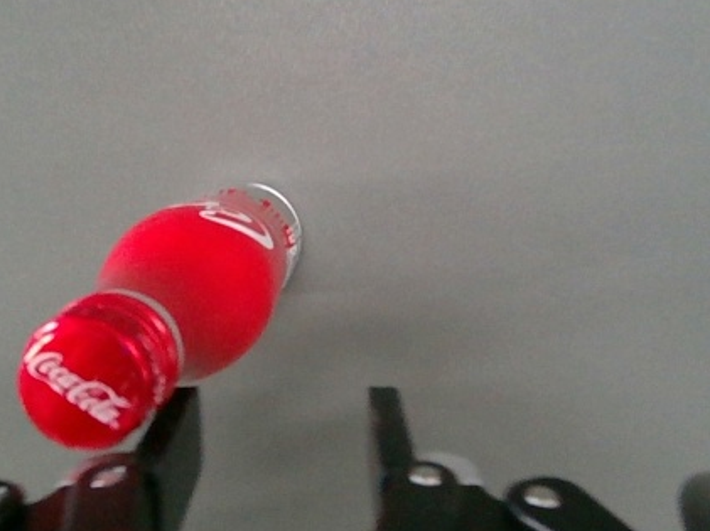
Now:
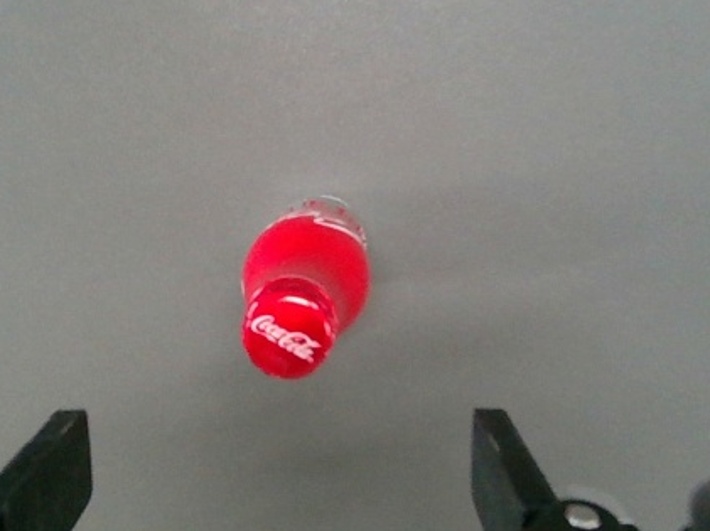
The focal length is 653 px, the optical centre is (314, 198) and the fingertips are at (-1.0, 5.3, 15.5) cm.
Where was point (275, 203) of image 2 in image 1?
[196, 189]
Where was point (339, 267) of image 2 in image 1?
[215, 280]
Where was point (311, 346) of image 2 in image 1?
[116, 405]
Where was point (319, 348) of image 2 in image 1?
[130, 407]
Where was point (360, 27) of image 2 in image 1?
out of view
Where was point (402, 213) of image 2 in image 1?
[347, 210]
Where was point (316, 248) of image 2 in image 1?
[183, 255]
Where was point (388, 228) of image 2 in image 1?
[326, 223]
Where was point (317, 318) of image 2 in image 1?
[133, 364]
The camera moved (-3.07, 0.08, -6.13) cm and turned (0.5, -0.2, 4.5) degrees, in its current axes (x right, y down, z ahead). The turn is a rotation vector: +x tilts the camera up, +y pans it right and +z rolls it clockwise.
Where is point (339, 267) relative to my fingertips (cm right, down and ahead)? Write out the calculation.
Match in image 1: (215, 280)
Lens distortion: small
With the camera's turn undone = (215, 280) rotated by (-0.5, 0.2, -4.5) degrees = (224, 293)
Parallax in x = 224 - 339 = -115 px
Pixels from centre = 224 - 314 = -90 px
Depth = (focal length * move right - pixels from centre * move ahead) / parallax = (653 * (-3.07) - (-90) * (-6.13)) / (-115) = (-2004.71 - 551.7) / (-115) = -2556.41 / (-115) = 22.2 cm
Right of the camera = (x - centre x) * depth / focal length = (339 - 314) * 22.2 / 653 = 0.8 cm
Down from the camera = (y - centre y) * depth / focal length = (267 - 198) * 22.2 / 653 = 2.3 cm
From the fingertips = (right, down, depth) - fingertips = (0.8, 2.3, 22.2) - (-1.0, 5.3, 15.5) = (1.8, -3.0, 6.7) cm
If I closed now, would that point be between the fingertips? no
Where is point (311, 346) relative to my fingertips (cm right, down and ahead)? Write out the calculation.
Match in image 1: (116, 405)
Lens distortion: small
With the camera's turn undone = (116, 405) rotated by (-0.5, 0.2, -4.5) degrees = (135, 426)
Parallax in x = 135 - 311 = -176 px
Pixels from centre = 135 - 314 = -179 px
Depth = (focal length * move right - pixels from centre * move ahead) / parallax = (653 * (-3.07) - (-179) * (-6.13)) / (-176) = (-2004.71 - 1097.27) / (-176) = -3101.98 / (-176) = 17.6 cm
Right of the camera = (x - centre x) * depth / focal length = (311 - 314) * 17.6 / 653 = -0.1 cm
Down from the camera = (y - centre y) * depth / focal length = (346 - 198) * 17.6 / 653 = 4.0 cm
From the fingertips = (right, down, depth) - fingertips = (-0.1, 4.0, 17.6) - (-1.0, 5.3, 15.5) = (0.9, -1.3, 2.1) cm
If I closed now, would that point be between the fingertips? no
